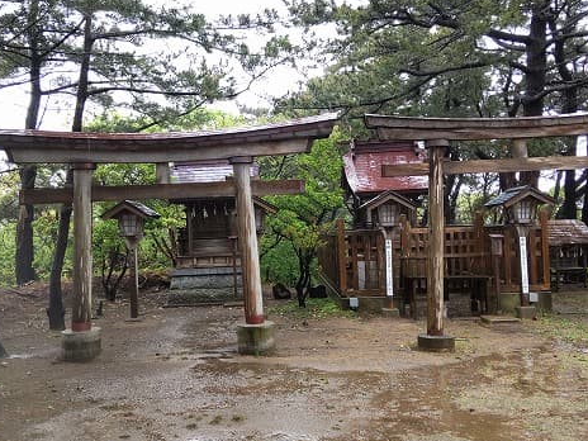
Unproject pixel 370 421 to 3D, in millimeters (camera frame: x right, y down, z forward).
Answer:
(787, 2075, 5519)

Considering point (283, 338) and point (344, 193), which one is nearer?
point (283, 338)

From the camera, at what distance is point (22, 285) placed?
1864 cm

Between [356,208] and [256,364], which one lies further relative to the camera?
[356,208]

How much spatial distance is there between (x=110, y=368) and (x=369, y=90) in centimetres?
1090

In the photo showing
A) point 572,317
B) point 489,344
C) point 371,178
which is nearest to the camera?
point 489,344

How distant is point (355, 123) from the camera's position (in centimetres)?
1637

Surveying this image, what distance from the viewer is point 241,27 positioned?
34.7ft

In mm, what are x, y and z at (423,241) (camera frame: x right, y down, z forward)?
(3289, 533, 13668)

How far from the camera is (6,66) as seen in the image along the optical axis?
14.3 metres

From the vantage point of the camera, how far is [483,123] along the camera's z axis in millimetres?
9219

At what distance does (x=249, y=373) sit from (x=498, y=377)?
11.3 feet

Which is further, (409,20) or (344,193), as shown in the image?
(344,193)

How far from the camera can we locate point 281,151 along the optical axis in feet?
29.1

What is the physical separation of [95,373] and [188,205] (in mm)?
11703

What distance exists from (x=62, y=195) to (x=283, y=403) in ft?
17.9

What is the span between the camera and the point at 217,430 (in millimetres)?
5240

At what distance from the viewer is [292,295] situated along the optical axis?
19.2 metres

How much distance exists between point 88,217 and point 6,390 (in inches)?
118

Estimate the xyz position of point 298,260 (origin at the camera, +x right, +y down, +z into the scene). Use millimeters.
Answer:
(128, 1263, 16791)

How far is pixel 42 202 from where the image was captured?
29.5 ft

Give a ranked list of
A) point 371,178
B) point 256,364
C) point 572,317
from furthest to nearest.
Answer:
point 371,178, point 572,317, point 256,364

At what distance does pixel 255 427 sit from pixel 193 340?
19.2 ft
